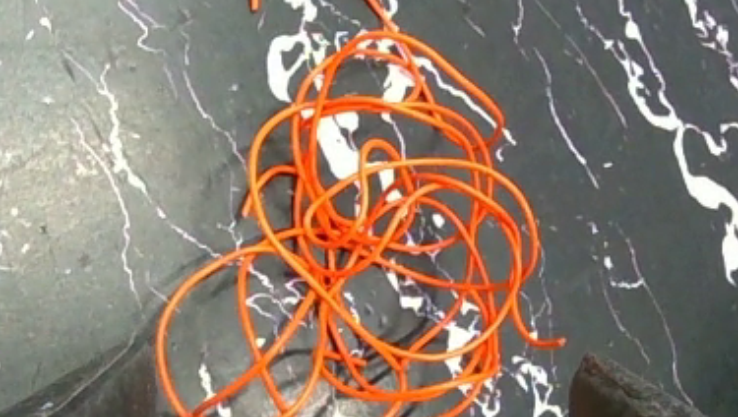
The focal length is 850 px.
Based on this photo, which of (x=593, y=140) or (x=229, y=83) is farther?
(x=593, y=140)

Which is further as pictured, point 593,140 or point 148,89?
point 593,140

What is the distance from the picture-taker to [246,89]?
0.247 meters

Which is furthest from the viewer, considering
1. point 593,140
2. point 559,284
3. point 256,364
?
point 593,140

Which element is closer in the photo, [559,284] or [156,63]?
[156,63]

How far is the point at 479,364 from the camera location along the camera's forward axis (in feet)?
0.879

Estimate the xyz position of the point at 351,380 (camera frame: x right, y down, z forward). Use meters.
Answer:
(-0.005, 0.051, 0.247)

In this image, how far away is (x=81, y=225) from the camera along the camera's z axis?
0.217 metres

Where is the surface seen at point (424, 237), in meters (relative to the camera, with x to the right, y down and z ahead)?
(0.017, 0.009, 0.268)

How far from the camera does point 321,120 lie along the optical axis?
258 mm

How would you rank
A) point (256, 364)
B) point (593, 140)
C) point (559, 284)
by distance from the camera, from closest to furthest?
point (256, 364) → point (559, 284) → point (593, 140)

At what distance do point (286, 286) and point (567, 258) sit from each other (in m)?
0.107

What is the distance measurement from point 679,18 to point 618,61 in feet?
0.142

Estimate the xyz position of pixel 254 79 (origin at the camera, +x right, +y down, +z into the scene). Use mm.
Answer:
(-33, -37, 250)

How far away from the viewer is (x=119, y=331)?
217 mm

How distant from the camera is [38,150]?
21.6cm

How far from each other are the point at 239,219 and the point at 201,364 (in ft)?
0.137

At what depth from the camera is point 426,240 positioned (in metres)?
0.267

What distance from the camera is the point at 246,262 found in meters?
0.227

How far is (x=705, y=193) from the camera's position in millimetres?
337

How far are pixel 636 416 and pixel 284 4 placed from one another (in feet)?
0.598

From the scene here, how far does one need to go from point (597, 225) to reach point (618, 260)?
0.051ft
